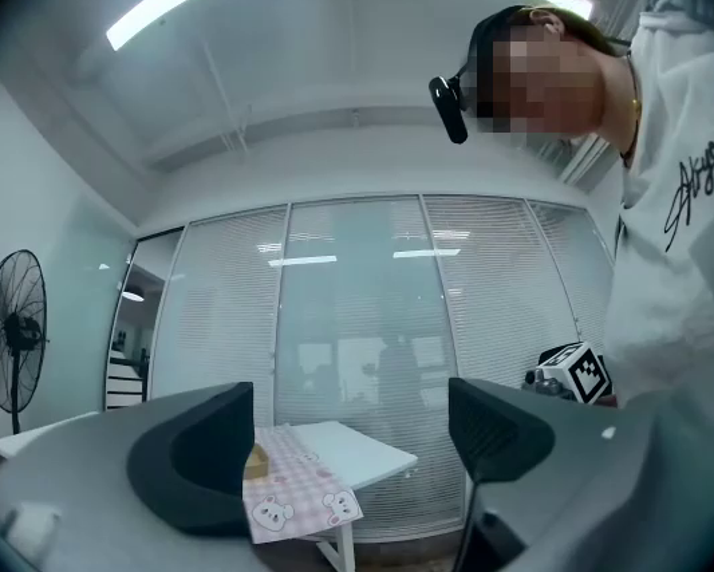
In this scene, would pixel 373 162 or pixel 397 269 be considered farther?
pixel 373 162

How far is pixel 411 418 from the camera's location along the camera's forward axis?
993 millimetres

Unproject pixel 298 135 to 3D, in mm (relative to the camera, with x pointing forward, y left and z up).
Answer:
(2000, 691, 1755)

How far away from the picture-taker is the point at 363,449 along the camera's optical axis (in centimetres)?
61.7

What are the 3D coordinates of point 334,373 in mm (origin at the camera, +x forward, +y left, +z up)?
(1114, 132, -504)

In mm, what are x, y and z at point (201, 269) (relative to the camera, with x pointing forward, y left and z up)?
(1439, 1286, 132)

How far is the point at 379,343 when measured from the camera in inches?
45.83

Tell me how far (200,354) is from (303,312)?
82.3cm

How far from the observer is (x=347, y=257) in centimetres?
139.1

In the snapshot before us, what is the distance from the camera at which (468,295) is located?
124.7 cm

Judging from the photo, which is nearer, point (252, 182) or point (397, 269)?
point (397, 269)

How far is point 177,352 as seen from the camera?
3.868ft

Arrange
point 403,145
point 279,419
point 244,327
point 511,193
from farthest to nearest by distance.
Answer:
point 403,145 > point 511,193 > point 244,327 > point 279,419

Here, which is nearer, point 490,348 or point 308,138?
point 490,348

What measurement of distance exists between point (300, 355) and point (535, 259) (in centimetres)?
190.9

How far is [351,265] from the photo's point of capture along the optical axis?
1.37m

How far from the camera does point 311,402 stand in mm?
1052

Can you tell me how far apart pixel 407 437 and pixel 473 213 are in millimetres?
1702

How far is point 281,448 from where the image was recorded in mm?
610

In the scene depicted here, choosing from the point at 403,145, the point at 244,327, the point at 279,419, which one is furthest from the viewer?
the point at 403,145

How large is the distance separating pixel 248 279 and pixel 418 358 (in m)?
1.27

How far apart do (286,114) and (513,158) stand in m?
2.58

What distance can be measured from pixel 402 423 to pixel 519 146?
3.26 m
